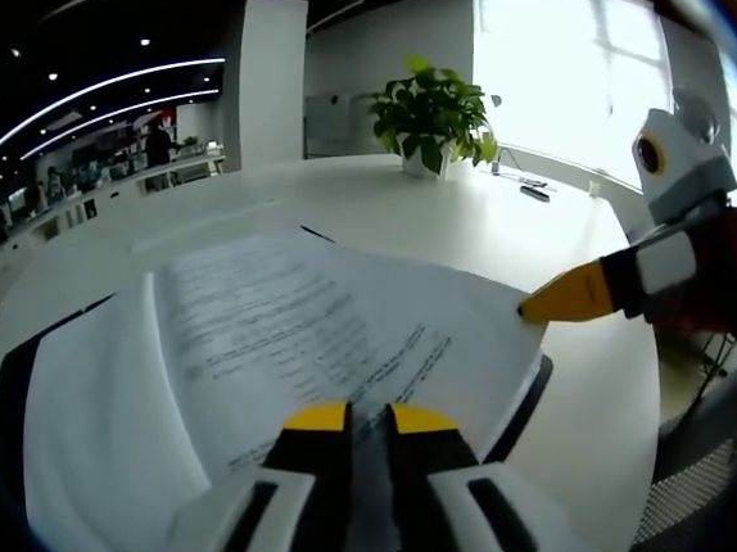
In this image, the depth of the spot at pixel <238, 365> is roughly 5.3 inches.
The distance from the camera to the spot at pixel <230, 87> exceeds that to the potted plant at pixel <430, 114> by 57.2 inches.
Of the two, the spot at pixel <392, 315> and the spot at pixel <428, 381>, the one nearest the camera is the spot at pixel <428, 381>.
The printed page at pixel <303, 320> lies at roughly 6.8 inches from the camera.
